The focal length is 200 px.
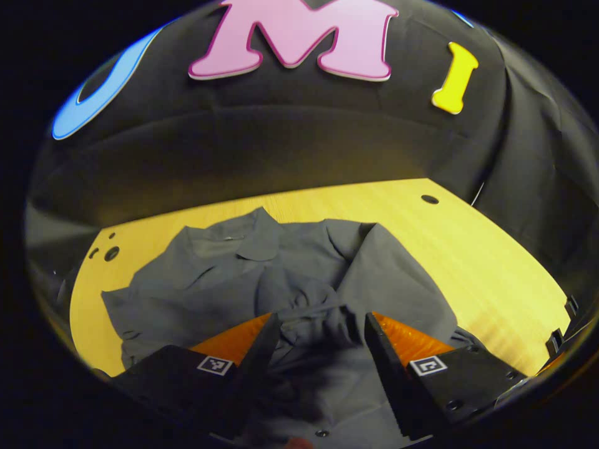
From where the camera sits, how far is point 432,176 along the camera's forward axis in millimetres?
546

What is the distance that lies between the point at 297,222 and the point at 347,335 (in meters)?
0.243

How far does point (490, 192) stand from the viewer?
0.473m

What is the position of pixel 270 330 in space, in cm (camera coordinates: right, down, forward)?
(-2.2, 8.1, 11.8)

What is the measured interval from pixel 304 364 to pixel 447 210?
0.502 meters

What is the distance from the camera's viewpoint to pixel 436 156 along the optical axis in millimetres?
474

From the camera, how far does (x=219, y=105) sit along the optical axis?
262mm

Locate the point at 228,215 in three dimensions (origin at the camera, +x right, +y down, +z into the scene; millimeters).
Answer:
(-158, -23, 424)

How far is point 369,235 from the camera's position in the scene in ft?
0.859

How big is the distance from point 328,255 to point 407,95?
418 mm

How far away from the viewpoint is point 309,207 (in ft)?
1.409

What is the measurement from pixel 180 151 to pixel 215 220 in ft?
0.605

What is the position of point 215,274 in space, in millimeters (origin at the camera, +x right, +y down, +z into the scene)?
(-132, 87, 283)

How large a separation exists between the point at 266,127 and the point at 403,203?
364 millimetres

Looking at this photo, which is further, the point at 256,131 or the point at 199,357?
the point at 256,131

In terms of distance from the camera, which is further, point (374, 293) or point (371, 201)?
point (371, 201)

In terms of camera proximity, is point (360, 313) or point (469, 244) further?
point (469, 244)

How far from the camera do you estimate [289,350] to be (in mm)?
181

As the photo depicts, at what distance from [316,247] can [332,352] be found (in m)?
0.190

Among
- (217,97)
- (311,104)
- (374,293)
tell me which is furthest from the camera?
(311,104)

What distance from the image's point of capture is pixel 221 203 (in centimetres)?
46.1

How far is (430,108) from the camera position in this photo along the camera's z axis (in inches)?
13.04

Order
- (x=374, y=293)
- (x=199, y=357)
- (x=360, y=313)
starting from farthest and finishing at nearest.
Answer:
(x=374, y=293) > (x=360, y=313) > (x=199, y=357)
